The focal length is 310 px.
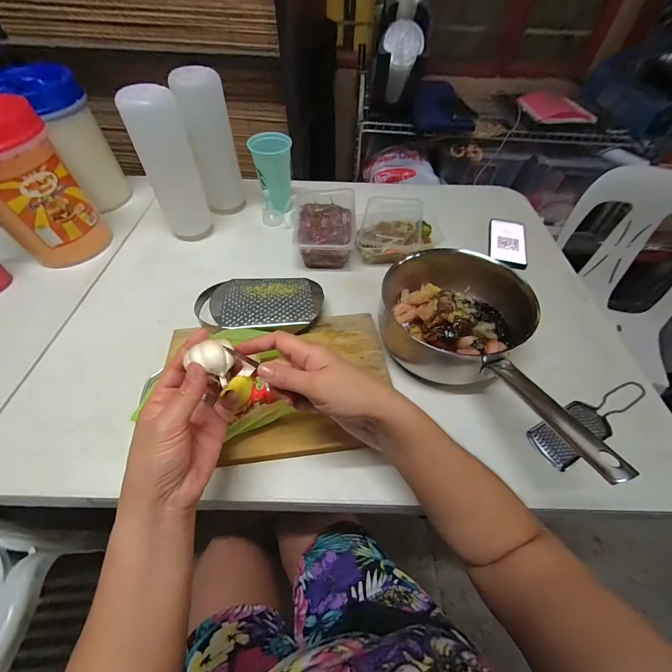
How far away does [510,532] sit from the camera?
0.286 metres

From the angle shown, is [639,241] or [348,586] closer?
[348,586]

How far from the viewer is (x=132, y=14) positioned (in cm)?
62.9

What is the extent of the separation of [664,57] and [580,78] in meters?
0.254

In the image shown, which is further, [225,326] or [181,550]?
[225,326]

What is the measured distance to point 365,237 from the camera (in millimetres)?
605

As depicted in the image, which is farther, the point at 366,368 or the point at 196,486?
the point at 366,368

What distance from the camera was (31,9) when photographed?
0.604 m

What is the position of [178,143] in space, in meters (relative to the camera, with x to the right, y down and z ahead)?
(-0.273, -0.335, 0.541)

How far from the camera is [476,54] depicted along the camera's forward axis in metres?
1.040

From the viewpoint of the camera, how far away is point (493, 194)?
0.718 metres

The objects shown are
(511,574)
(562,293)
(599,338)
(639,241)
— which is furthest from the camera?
(639,241)

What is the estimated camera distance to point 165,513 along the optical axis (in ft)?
0.813

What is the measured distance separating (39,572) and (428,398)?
0.745 meters

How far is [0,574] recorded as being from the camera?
21.03 inches

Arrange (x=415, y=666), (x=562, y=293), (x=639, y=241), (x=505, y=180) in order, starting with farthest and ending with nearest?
(x=505, y=180) > (x=639, y=241) > (x=562, y=293) > (x=415, y=666)

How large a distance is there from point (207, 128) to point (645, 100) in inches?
47.90

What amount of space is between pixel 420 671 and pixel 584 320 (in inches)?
21.46

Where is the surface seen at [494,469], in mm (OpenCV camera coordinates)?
(200, 168, 392)

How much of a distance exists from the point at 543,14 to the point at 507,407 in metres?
1.413

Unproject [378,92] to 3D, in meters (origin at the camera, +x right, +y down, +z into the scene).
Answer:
(0.112, -0.645, 0.825)

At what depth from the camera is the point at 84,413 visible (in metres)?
0.426

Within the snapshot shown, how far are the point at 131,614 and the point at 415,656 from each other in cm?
21.7
